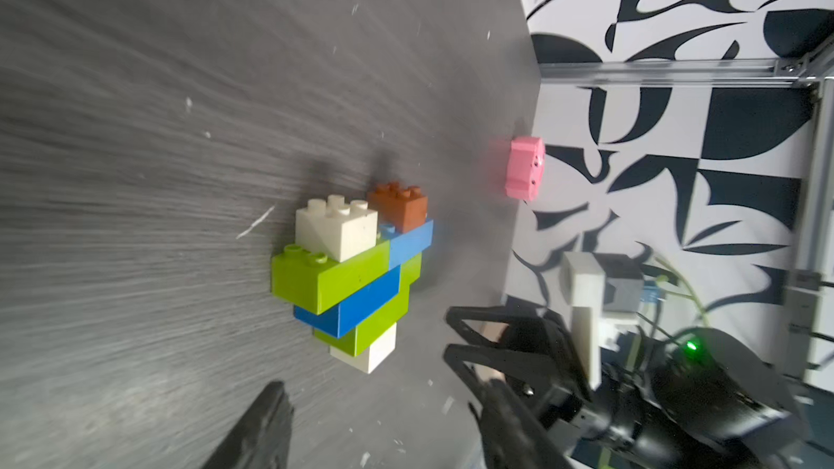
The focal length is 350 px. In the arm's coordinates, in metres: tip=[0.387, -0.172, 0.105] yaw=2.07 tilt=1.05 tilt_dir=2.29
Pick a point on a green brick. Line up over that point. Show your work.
Green brick: pixel (312, 280)
Where the gripper would land: (181, 306)
Gap right in the picture ≈ 0.043 m
Gap up in the picture ≈ -0.002 m
Picture right, in the arm's axes = (cos(yaw), sin(yaw)) = (cos(2.07), sin(2.07)) = (-0.479, 0.878)
Picture up, in the arm's axes = (-sin(yaw), cos(yaw)) = (-0.878, -0.479)
Move = gap right × picture right + gap up × picture up = 0.043 × (-0.479, 0.878) + (-0.002) × (-0.878, -0.479) = (-0.019, 0.039) m
Goal = tip + move = (0.387, -0.172) + (-0.019, 0.039) = (0.368, -0.133) m
Distance to move = √((-0.019)² + 0.039²) = 0.043 m
Lined up already (within 0.02 m)? 0.043 ≥ 0.02, so no
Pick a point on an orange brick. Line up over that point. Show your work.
Orange brick: pixel (399, 206)
Where the gripper would land: (181, 306)
Gap right in the picture ≈ 0.122 m
Gap up in the picture ≈ 0.012 m
Picture right, in the arm's axes = (cos(yaw), sin(yaw)) = (cos(2.07), sin(2.07)) = (-0.479, 0.878)
Picture up, in the arm's axes = (-sin(yaw), cos(yaw)) = (-0.878, -0.479)
Move = gap right × picture right + gap up × picture up = 0.122 × (-0.479, 0.878) + 0.012 × (-0.878, -0.479) = (-0.069, 0.101) m
Goal = tip + move = (0.387, -0.172) + (-0.069, 0.101) = (0.318, -0.071) m
Distance to move = √((-0.069)² + 0.101²) = 0.122 m
Lined up already (within 0.02 m)? 0.122 ≥ 0.02, so no
